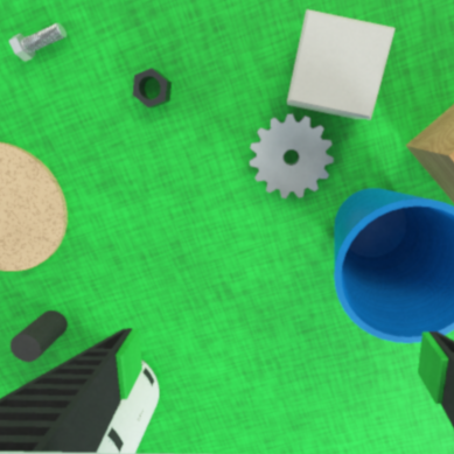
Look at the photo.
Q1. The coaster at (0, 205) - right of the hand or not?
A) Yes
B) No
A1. B

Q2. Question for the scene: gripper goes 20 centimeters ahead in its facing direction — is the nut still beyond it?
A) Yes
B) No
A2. B

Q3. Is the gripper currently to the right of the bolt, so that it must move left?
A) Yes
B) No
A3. A

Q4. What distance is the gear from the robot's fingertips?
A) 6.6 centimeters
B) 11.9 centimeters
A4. B

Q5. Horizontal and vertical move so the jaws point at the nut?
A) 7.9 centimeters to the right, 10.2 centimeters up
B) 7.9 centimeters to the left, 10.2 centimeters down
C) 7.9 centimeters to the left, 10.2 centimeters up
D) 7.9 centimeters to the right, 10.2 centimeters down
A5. C

